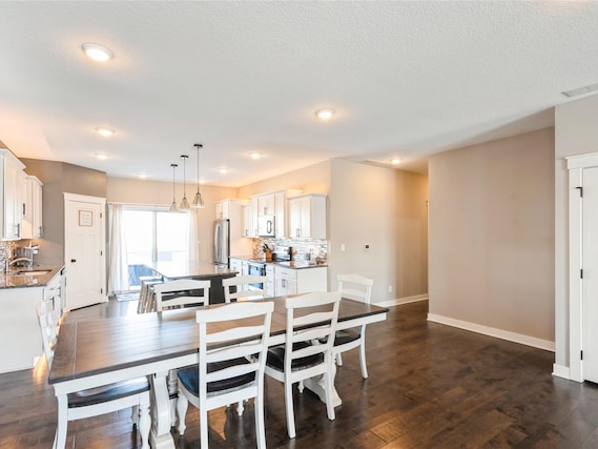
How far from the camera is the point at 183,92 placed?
2.84 metres

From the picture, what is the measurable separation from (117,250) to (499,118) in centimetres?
745

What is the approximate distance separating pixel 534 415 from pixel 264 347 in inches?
85.4

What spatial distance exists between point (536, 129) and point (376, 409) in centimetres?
375

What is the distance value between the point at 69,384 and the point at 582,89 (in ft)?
14.0

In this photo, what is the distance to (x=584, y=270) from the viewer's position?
9.57 feet

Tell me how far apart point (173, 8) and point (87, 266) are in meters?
5.96

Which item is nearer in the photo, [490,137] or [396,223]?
[490,137]

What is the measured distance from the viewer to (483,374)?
3106 mm

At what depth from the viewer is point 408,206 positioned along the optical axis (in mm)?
6405

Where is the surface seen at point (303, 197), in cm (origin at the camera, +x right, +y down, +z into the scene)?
(8, -46, 537)

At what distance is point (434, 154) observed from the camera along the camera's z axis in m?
5.06

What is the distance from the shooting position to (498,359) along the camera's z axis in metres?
3.50

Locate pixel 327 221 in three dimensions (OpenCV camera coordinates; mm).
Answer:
(487, -53, 5384)

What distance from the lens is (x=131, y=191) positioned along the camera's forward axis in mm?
7458

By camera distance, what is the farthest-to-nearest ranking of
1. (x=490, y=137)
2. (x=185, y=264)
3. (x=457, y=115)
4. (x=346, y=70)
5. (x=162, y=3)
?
(x=185, y=264)
(x=490, y=137)
(x=457, y=115)
(x=346, y=70)
(x=162, y=3)

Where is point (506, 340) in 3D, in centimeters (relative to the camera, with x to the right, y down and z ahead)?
(272, 152, 411)

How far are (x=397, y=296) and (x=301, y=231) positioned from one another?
2377 millimetres

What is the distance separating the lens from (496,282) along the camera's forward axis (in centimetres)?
429

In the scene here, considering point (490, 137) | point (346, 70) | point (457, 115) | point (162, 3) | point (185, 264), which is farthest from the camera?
point (185, 264)

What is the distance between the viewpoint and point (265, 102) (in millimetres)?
3072

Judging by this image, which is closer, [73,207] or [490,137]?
[490,137]

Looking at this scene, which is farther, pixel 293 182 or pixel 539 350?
pixel 293 182
